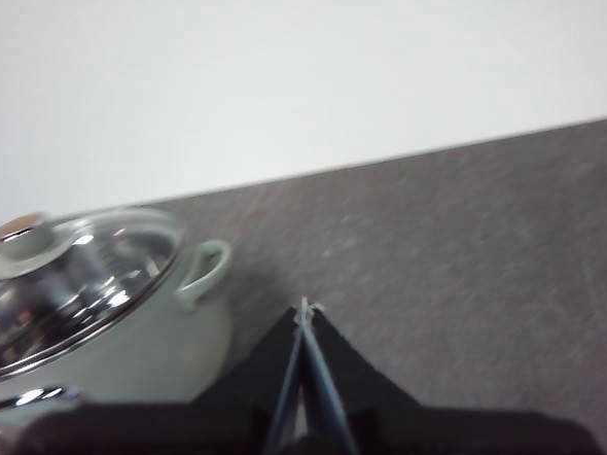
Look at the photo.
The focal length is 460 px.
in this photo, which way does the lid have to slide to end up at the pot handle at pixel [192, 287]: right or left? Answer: right
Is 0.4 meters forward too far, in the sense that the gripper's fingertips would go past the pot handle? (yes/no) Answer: yes
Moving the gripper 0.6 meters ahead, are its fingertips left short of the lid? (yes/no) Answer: no
